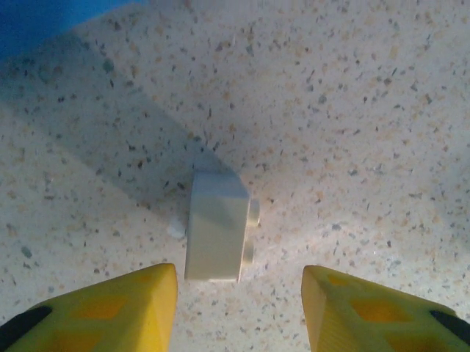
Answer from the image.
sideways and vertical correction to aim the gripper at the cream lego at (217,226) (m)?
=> 0.007 meters to the left; 0.016 meters up
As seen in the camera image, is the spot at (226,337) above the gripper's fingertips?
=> no
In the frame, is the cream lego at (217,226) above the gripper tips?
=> yes
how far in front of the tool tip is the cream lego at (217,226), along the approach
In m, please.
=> 0.008 meters
